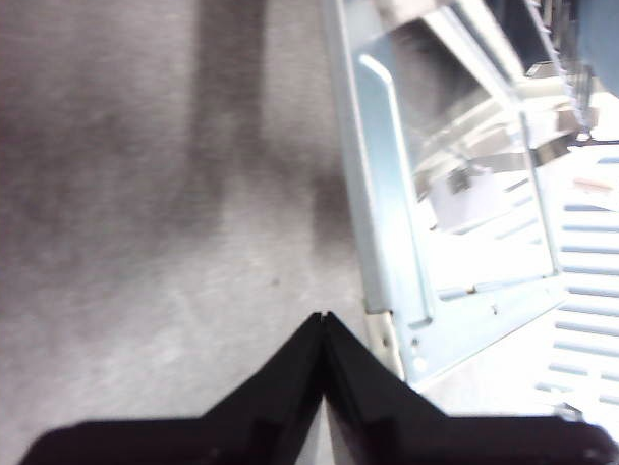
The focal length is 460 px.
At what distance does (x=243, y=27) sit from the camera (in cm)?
17.0

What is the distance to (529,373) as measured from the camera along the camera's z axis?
0.67 m

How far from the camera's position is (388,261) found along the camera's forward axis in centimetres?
13.1

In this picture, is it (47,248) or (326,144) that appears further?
(326,144)

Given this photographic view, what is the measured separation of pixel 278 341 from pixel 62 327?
0.302ft

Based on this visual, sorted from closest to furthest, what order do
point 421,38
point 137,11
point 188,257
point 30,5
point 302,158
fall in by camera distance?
point 30,5
point 137,11
point 188,257
point 302,158
point 421,38

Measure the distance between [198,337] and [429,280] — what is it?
0.08 m

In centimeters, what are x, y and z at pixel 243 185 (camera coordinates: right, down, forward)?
(-2.5, -1.8, 17.5)

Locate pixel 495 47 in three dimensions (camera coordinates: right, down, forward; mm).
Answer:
(113, -112, 279)

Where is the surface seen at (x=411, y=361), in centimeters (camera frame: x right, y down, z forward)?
(3.0, 3.8, 13.5)

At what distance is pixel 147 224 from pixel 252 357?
0.07m

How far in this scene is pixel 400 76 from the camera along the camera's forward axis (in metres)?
0.26

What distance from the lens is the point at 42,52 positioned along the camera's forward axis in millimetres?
117

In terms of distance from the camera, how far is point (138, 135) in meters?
0.14

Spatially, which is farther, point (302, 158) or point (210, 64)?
point (302, 158)

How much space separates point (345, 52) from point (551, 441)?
4.49 inches

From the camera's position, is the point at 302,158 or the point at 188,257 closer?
the point at 188,257

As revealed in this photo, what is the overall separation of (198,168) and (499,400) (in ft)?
1.64

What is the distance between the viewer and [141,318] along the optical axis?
0.473 feet

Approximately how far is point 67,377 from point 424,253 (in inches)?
4.40

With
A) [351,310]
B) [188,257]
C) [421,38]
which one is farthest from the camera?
[421,38]

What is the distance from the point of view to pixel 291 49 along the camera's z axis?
192 millimetres

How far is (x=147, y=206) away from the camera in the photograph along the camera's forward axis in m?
0.14
